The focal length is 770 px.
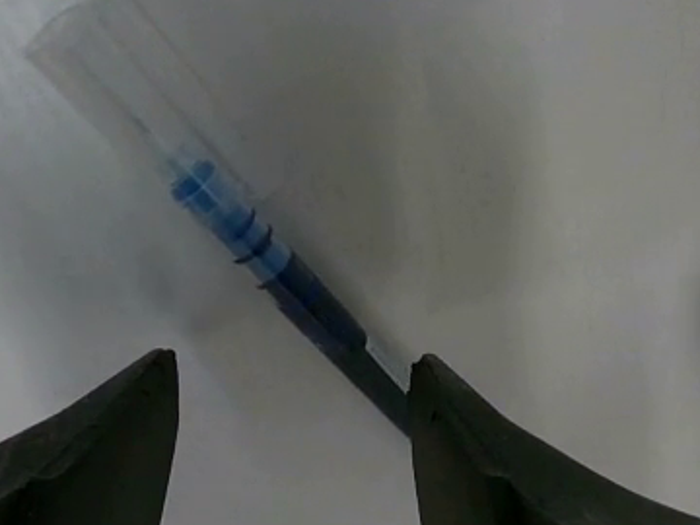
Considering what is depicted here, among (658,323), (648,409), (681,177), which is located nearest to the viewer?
(681,177)

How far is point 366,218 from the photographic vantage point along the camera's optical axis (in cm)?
14.1

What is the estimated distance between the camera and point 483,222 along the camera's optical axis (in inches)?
5.75

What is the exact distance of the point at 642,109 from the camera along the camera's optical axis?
134 mm

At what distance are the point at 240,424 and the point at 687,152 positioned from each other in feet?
0.359

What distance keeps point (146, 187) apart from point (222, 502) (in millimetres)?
99

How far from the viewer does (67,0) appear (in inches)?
4.24

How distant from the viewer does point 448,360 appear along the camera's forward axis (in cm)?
17.0

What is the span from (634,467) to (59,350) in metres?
0.153

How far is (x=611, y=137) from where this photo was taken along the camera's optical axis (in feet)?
0.450

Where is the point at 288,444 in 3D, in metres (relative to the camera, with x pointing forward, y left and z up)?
(0.182, 0.015, -0.043)

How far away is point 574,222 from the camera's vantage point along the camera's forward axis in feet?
0.488

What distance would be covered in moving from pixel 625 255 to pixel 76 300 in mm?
109

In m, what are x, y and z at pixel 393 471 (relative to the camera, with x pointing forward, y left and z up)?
(0.195, -0.011, -0.053)

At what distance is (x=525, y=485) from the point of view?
0.271 feet

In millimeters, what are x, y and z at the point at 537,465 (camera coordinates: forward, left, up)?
(89, -22, -24)

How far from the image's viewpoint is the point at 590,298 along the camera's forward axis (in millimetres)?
163

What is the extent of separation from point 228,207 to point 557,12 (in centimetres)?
6.2

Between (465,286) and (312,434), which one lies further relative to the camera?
(312,434)

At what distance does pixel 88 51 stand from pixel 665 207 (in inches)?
4.29

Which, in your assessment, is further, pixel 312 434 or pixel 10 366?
pixel 312 434

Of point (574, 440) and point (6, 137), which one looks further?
point (574, 440)

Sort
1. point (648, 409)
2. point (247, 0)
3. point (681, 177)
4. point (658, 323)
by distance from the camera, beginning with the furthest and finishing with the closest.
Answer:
point (648, 409)
point (658, 323)
point (681, 177)
point (247, 0)
